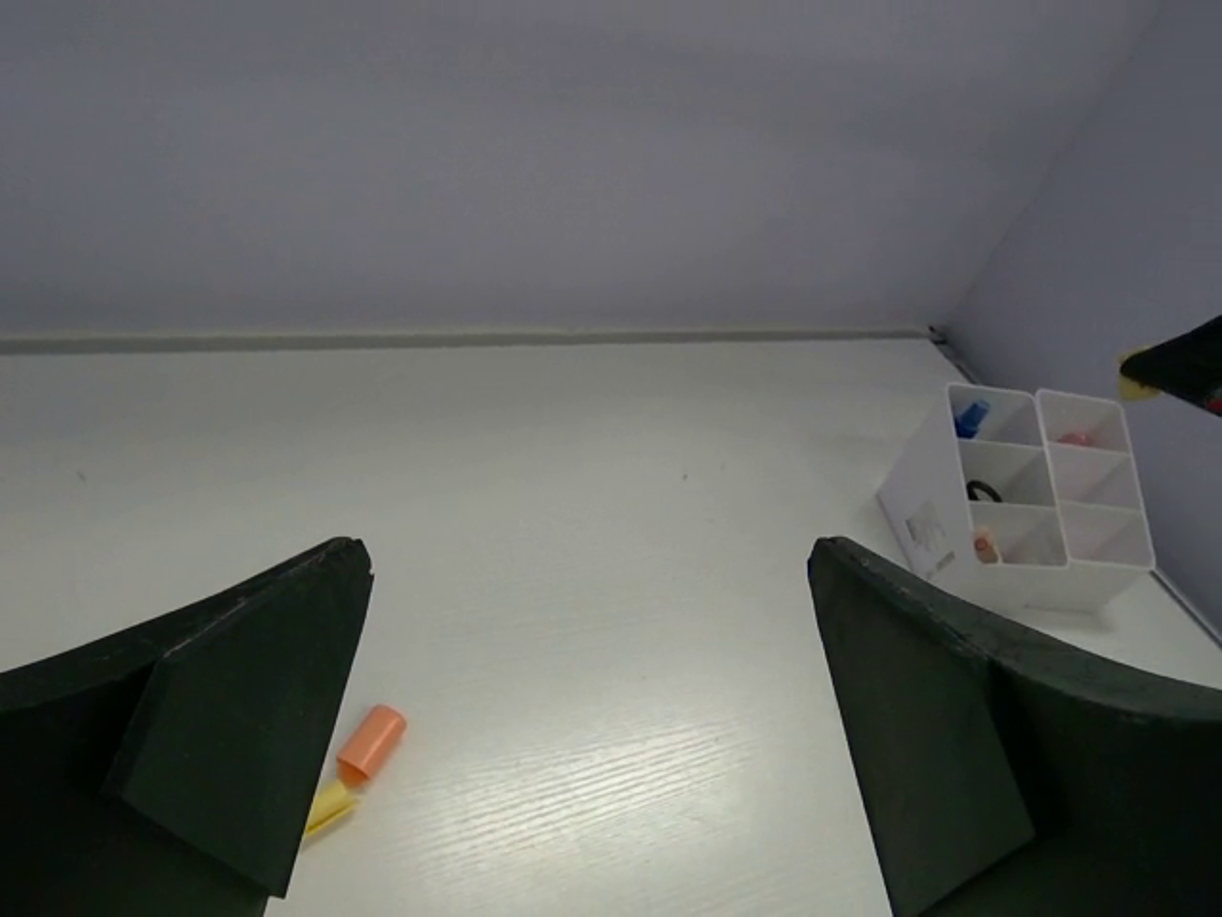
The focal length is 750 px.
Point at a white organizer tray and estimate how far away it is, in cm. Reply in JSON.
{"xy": [1066, 526], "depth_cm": 65.6}
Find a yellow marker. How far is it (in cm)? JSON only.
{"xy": [337, 801], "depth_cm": 40.2}
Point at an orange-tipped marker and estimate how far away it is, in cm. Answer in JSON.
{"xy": [363, 755], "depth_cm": 42.0}
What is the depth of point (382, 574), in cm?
52.6
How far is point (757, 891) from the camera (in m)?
0.439
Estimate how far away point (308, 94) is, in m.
0.554
